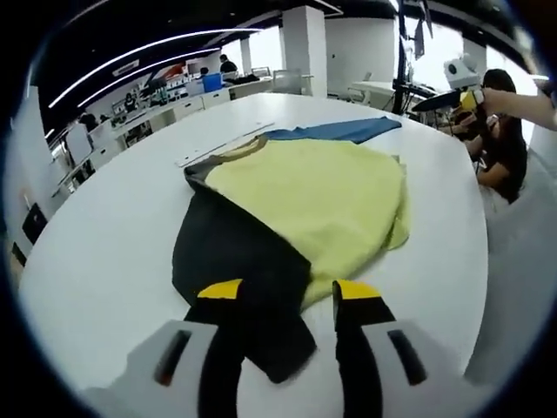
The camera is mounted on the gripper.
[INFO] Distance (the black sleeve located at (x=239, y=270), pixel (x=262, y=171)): 17.6 centimetres
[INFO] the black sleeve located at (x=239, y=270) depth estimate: 15.2 centimetres
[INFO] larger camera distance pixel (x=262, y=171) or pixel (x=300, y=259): pixel (x=262, y=171)
